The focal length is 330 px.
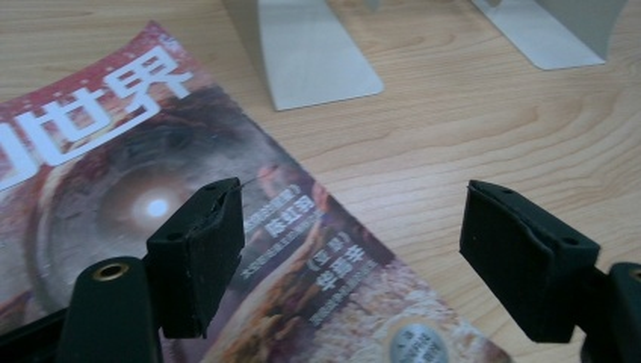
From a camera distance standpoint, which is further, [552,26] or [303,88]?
[552,26]

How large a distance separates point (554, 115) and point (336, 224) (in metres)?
0.211

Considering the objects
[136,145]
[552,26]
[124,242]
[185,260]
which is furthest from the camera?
[552,26]

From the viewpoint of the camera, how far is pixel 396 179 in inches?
7.53

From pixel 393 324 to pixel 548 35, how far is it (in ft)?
1.104

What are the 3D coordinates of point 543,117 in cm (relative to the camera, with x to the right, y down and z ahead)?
(16.9, -4.9, 24.8)

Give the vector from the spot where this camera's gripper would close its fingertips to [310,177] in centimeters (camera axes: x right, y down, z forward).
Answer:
(-1.5, -1.0, 5.2)

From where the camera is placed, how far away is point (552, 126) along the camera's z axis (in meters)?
0.243

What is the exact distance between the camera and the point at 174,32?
23.2cm

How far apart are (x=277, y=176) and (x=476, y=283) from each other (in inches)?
4.46

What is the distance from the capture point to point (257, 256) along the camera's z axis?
0.144 m

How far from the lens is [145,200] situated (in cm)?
15.3

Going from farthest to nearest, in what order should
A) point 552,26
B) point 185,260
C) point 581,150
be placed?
1. point 552,26
2. point 581,150
3. point 185,260

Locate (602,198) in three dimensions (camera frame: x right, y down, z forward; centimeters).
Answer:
(18.2, 1.1, 21.0)

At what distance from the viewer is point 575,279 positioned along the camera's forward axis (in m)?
0.064

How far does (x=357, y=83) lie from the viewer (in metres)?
0.233

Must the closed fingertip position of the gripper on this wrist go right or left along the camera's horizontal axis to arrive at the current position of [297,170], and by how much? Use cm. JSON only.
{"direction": "left", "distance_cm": 2.2}

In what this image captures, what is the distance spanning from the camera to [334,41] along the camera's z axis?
25.6 cm

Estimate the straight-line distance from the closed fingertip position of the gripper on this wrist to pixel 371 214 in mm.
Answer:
65

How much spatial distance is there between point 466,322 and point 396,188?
77 millimetres

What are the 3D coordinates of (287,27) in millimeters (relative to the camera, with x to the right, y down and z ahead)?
(-26, -120, 255)

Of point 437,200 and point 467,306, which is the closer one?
point 467,306

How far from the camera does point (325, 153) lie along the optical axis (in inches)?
7.61

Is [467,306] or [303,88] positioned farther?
[303,88]

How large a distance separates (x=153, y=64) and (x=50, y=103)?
0.184 feet

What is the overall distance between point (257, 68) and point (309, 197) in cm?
10.6

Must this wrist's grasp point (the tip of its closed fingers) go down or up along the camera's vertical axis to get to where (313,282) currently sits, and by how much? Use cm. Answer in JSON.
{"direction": "down", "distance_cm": 3.5}
